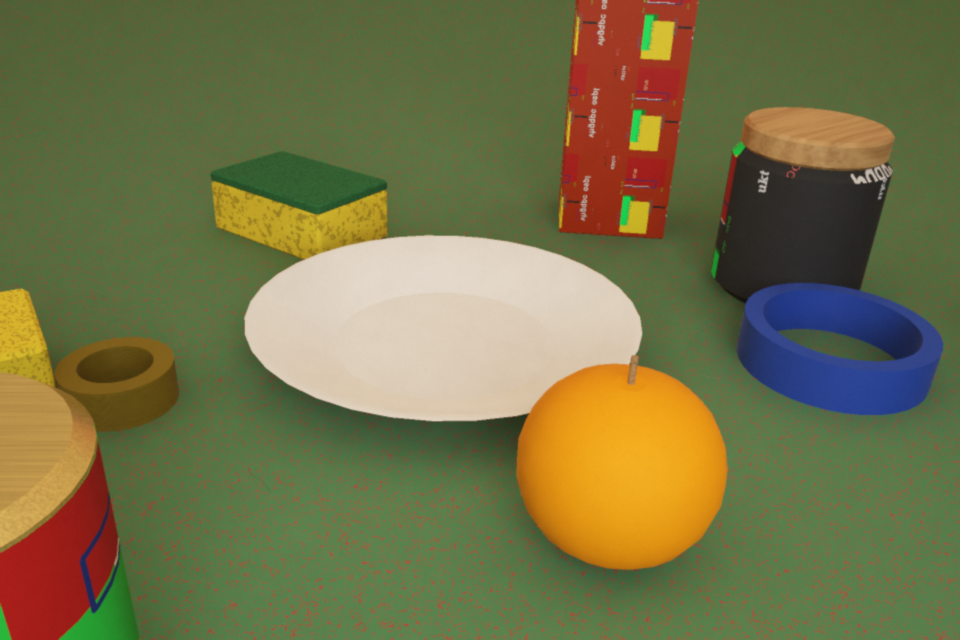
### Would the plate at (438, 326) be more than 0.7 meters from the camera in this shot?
No

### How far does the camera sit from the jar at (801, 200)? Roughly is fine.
Depth: 0.45 meters.

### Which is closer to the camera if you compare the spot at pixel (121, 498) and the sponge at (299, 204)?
The spot at pixel (121, 498), it seems.

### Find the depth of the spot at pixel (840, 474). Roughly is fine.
It's roughly 0.36 meters from the lens.

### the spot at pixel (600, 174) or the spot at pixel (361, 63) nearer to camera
The spot at pixel (600, 174), by the look of it.

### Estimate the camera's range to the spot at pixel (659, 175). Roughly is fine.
Depth: 0.56 meters.

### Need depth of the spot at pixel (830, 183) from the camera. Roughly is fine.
0.44 meters.

